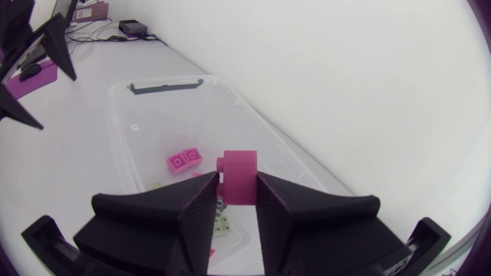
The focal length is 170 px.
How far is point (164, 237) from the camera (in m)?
0.036
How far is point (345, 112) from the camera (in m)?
0.428
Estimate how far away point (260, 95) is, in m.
0.578
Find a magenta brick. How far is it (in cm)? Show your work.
Position in the image: (239, 178)
Endpoints: (237, 150), (237, 205)
Span in the image = 205 - 150 = 55 px
Real span ≈ 3.3 cm
Depth = focal length × real span / span in the image = 170 × 3.3 / 55 = 10.2 cm
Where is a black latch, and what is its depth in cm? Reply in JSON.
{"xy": [165, 86], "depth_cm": 24.0}
